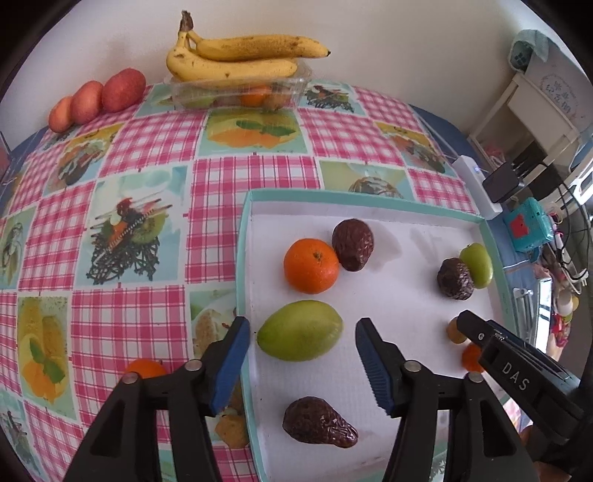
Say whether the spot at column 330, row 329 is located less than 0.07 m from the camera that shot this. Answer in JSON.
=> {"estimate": false}
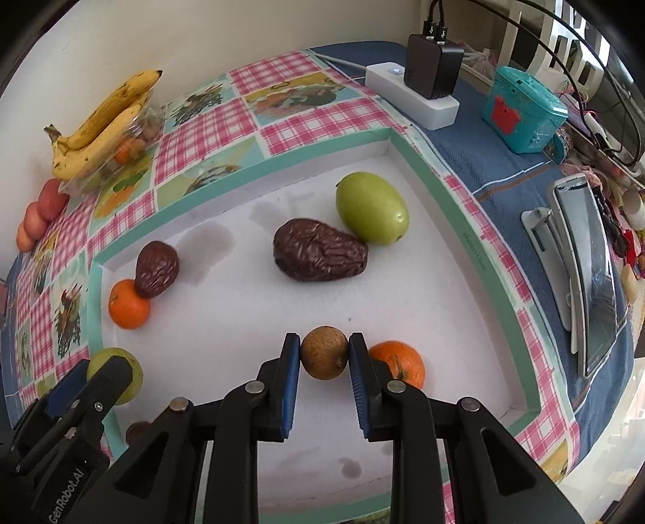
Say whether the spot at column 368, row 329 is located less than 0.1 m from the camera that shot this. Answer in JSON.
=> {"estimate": false}
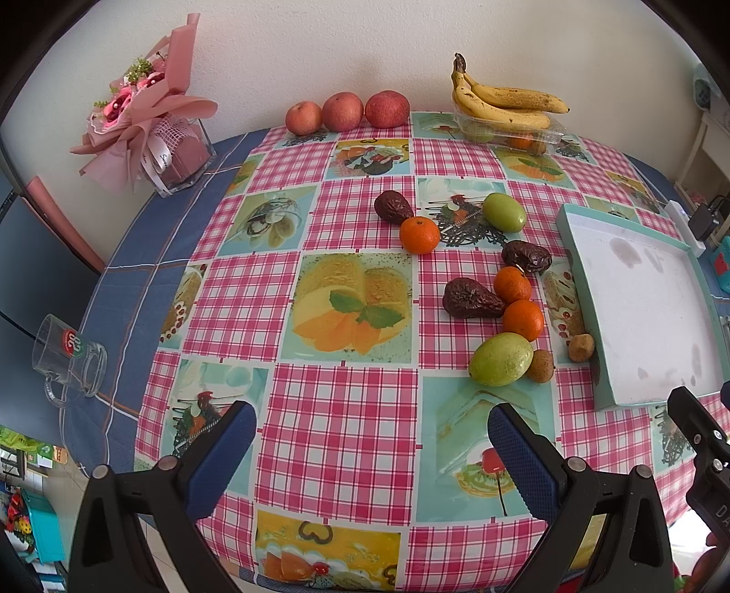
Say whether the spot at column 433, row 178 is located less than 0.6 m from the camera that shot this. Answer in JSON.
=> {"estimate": true}
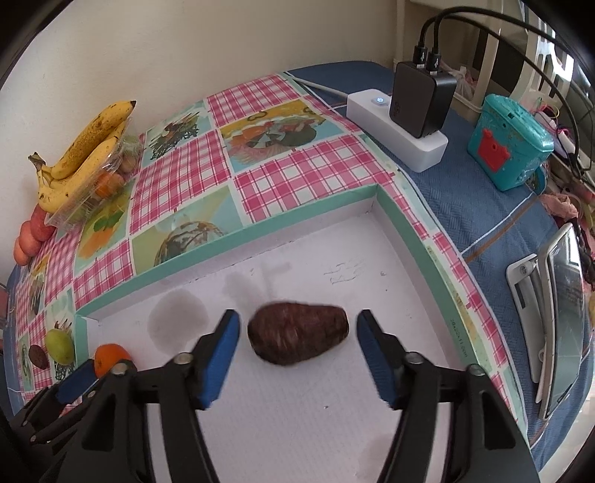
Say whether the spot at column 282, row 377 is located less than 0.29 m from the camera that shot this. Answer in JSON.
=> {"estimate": true}
